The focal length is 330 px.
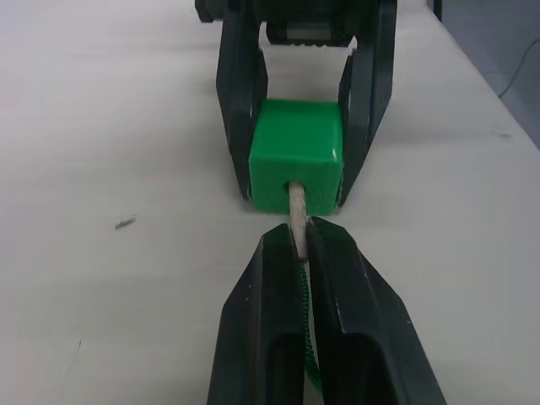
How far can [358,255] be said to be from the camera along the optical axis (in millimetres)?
73

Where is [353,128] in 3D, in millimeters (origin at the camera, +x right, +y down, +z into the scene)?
(27, -24, 106)

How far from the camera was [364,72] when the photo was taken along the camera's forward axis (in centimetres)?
10.9

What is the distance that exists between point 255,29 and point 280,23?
0.034 ft

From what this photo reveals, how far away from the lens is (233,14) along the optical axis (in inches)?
4.65

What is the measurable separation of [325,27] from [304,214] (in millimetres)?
75

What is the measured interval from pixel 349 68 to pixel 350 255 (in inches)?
2.83

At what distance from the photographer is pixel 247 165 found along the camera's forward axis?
11.2cm

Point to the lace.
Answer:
[295,221]

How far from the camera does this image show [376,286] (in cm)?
6.8

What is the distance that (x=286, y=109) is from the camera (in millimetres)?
119

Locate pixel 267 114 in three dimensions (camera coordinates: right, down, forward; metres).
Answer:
(-0.001, -0.032, 0.122)

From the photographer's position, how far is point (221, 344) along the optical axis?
61 mm

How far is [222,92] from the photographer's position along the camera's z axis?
0.112m

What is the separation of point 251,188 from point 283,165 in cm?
1.6

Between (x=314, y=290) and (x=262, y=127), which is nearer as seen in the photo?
(x=314, y=290)

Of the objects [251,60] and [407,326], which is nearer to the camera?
[407,326]
